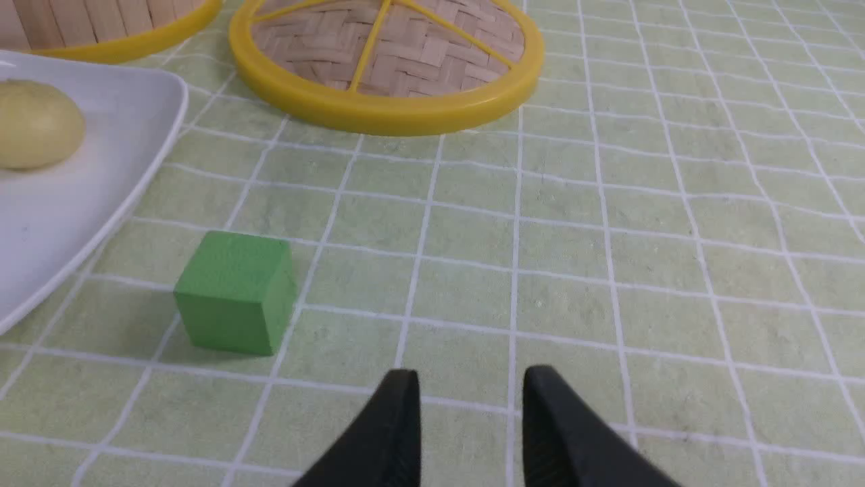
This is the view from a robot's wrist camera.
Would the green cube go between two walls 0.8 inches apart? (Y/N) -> N
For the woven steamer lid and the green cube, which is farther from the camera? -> The woven steamer lid, it's more distant.
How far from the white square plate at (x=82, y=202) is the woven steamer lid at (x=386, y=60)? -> Roughly 7.6 inches.
